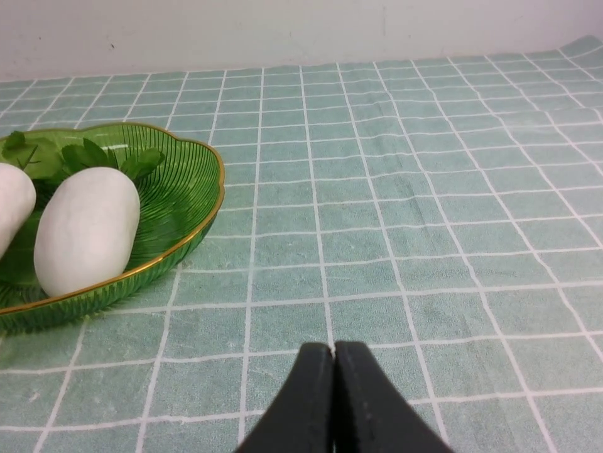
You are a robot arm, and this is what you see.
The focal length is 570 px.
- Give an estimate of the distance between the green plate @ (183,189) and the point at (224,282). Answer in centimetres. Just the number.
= 11.9
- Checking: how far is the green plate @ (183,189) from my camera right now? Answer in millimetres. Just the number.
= 460
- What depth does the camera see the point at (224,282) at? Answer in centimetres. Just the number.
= 37.1
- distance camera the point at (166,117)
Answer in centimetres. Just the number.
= 61.2
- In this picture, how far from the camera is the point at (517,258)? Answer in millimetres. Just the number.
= 376
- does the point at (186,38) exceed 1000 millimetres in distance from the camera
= No
